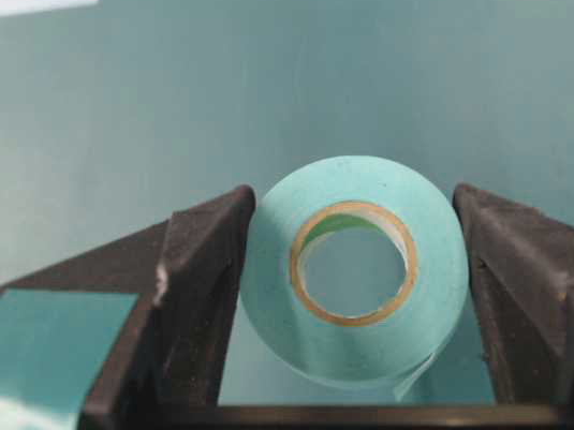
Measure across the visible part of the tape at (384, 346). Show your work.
True size ≈ 5.3 cm
Edge pixels: (338, 387), (374, 158)
Size in pixels = sqrt((374 - 338)^2 + (387 - 158)^2) = 232 px
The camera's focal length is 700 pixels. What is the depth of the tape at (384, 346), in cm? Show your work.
Depth = focal length * true size / size in pixels = 700 * 5.3 / 232 = 16.0 cm
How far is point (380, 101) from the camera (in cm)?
23.9
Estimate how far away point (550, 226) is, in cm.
11.9
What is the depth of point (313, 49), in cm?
25.0
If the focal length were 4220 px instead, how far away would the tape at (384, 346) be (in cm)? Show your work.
Depth = focal length * true size / size in pixels = 4220 * 5.3 / 232 = 96.4 cm
